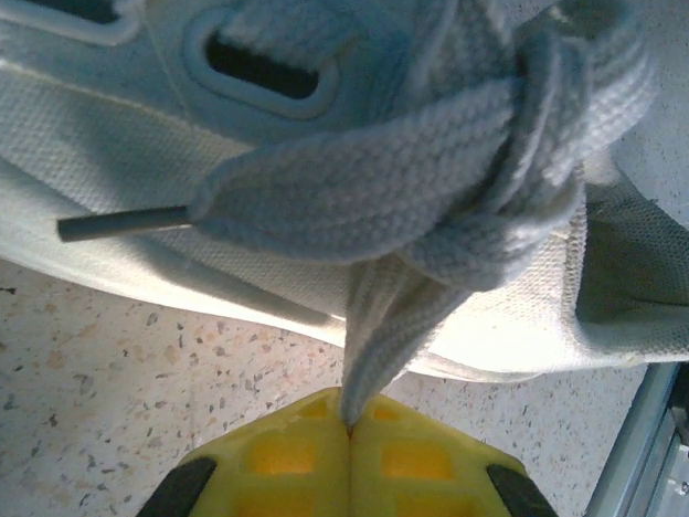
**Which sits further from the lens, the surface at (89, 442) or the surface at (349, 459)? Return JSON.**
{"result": "surface at (89, 442)"}

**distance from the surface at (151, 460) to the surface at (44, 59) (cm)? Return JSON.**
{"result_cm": 9.8}

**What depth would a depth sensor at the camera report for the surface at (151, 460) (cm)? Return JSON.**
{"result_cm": 11.3}

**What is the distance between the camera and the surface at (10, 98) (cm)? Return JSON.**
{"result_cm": 6.2}

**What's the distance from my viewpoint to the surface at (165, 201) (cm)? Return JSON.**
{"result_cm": 7.2}

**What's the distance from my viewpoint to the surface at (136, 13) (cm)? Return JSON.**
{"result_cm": 6.1}

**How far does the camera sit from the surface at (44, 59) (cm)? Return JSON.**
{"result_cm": 6.1}

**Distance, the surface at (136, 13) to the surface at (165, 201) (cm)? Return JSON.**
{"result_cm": 2.8}

